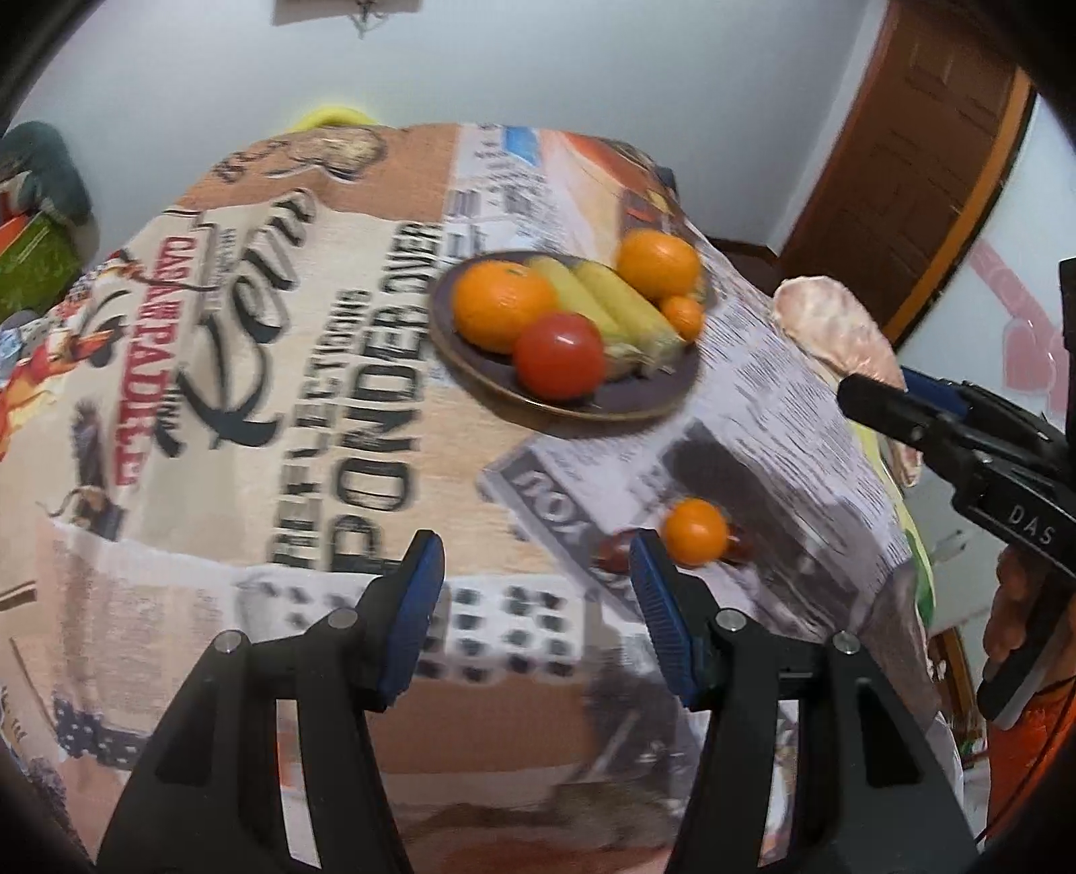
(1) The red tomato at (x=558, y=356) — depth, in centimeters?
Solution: 20.0
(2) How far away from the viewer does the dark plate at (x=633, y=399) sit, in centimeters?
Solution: 24.6
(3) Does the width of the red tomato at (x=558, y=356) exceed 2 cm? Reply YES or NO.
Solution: YES
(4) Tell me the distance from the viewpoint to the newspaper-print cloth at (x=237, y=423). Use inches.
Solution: 7.3
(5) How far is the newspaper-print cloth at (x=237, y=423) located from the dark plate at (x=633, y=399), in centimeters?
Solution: 23.4
